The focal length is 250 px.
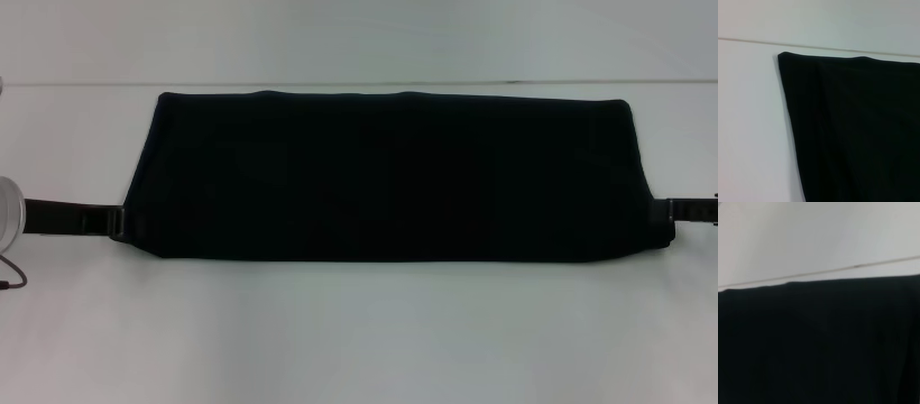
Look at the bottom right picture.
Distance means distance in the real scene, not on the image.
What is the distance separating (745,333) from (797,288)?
10.9 cm

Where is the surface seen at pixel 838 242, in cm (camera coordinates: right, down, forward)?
(3.5, -10.9, 46.3)

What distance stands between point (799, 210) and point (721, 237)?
0.279 m

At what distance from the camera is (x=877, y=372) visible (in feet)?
0.873

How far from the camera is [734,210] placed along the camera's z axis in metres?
0.887

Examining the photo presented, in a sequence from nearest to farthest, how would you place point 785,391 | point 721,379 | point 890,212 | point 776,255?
1. point 785,391
2. point 721,379
3. point 890,212
4. point 776,255

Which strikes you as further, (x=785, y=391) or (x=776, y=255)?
(x=776, y=255)

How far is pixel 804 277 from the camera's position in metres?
0.439

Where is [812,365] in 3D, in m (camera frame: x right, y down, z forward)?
(-0.008, 0.076, 0.308)

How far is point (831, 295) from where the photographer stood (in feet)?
1.230

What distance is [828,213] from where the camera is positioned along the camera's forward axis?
0.555 meters

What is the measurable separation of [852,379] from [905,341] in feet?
0.229

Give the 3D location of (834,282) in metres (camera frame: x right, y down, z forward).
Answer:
(0.024, -0.032, 0.393)

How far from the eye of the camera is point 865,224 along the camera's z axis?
1.510 feet

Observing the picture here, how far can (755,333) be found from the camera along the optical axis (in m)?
0.395

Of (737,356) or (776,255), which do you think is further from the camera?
(776,255)

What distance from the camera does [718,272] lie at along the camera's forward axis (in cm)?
61.5

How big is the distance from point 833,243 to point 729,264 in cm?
28.6

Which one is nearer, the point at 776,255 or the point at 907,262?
the point at 907,262

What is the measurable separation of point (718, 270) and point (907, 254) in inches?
17.89

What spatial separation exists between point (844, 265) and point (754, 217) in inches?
17.76

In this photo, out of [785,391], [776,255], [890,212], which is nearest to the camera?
[785,391]

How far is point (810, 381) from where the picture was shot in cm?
29.5
